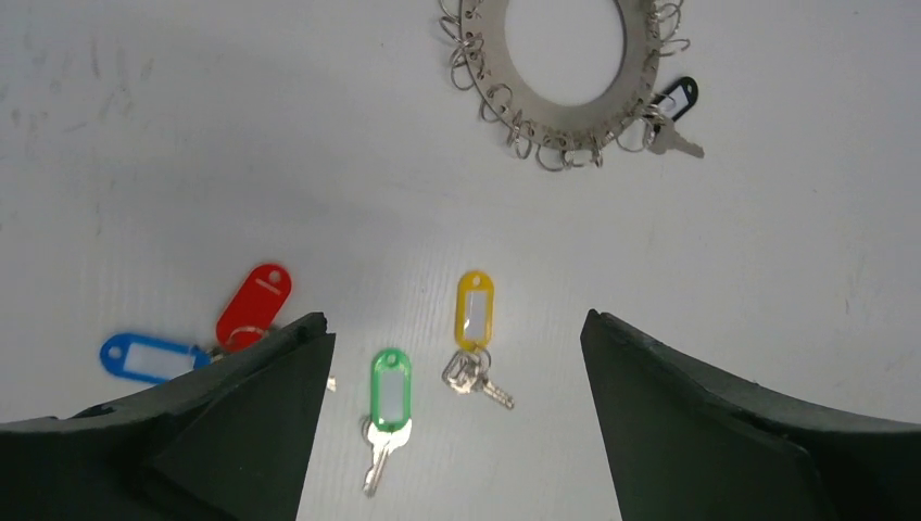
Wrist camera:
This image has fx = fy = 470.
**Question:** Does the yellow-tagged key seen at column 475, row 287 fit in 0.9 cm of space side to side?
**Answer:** No

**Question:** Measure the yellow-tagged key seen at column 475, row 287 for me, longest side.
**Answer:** Somewhere around 4.9 cm.

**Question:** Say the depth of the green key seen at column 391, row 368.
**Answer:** Roughly 27.3 cm from the viewpoint.

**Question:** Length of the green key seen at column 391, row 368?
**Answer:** I'd say 4.9 cm.

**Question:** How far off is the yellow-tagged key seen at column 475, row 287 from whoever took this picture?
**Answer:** 28.5 cm.

